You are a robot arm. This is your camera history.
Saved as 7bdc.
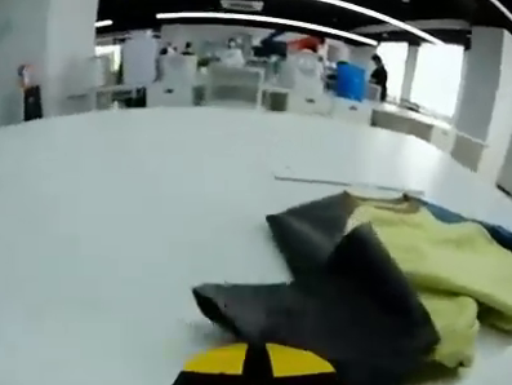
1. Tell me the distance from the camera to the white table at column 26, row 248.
220 millimetres.
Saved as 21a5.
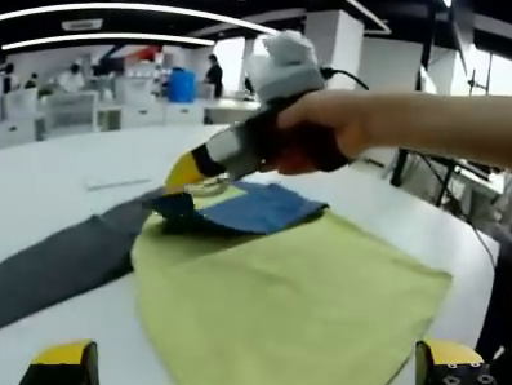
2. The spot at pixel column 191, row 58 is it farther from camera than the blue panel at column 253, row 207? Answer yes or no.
Yes.
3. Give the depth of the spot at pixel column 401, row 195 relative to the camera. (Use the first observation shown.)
410 millimetres.
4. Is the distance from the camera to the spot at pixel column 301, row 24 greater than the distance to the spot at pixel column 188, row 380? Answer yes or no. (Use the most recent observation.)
Yes.
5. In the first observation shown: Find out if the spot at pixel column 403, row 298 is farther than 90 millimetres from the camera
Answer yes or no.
Yes.
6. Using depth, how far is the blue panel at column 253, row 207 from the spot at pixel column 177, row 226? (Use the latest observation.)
132 millimetres.
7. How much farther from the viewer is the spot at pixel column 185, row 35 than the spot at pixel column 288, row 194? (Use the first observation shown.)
5082 millimetres.
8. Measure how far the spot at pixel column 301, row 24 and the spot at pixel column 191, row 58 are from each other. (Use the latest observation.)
2745 millimetres.
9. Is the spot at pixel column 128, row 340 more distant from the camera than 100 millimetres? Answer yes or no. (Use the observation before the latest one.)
Yes.
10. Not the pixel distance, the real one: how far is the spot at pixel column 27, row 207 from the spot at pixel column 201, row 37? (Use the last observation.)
6794 millimetres.
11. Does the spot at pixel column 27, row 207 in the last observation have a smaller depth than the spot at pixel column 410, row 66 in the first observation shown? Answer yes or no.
Yes.
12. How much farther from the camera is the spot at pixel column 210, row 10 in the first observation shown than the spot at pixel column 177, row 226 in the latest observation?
4708 millimetres.
